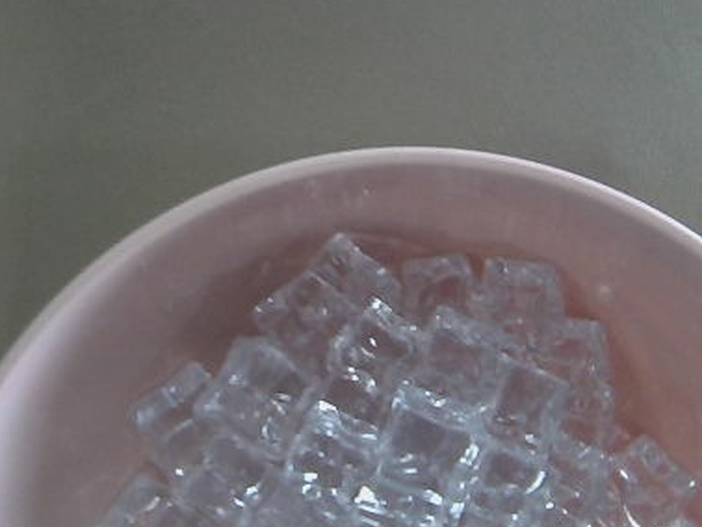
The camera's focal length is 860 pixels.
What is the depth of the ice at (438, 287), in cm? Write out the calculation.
Actual size ≈ 2.0 cm
Edge pixels: (403, 292), (477, 283)
Size in the image = √((477 − 403)² + (292 − 283)²) = 75 px
Distance = focal length × actual size ÷ size in the image = 860 × 2.0 ÷ 75 = 22.9 cm
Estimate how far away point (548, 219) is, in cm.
19.4
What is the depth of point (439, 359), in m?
0.227
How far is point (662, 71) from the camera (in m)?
0.278
